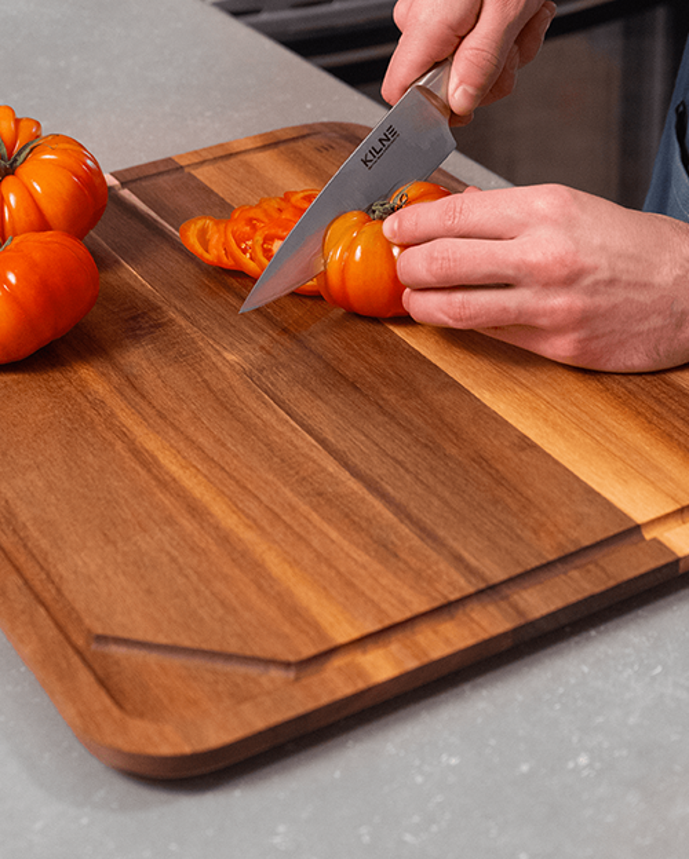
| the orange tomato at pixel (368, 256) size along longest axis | 85 millimetres |
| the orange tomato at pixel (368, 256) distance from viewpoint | 907 millimetres |
